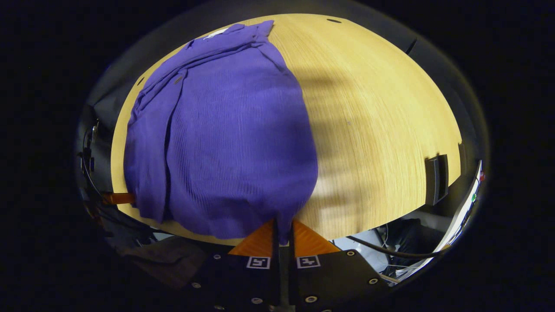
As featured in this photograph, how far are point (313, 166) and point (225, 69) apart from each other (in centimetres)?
19.9

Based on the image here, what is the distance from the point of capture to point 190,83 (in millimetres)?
157

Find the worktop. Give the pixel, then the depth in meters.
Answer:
(377, 130), 0.125 meters

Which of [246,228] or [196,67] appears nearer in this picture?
[246,228]

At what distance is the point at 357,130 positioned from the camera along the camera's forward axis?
129mm

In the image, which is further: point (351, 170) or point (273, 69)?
point (273, 69)

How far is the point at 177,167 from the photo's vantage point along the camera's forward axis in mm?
134

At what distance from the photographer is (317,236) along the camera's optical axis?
0.096m

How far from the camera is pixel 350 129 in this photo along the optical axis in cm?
13.0

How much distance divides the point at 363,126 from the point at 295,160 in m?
0.088

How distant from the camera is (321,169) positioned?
0.129 m

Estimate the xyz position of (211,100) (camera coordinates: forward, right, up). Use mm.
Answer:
(148, -85, 87)

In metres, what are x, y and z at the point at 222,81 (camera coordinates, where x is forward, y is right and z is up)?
(0.151, -0.077, 0.122)

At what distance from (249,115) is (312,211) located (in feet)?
0.421

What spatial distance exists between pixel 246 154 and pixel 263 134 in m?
0.028

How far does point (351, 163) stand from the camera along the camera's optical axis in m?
0.125

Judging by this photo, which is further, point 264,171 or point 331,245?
point 264,171

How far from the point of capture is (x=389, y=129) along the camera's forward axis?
4.83 inches
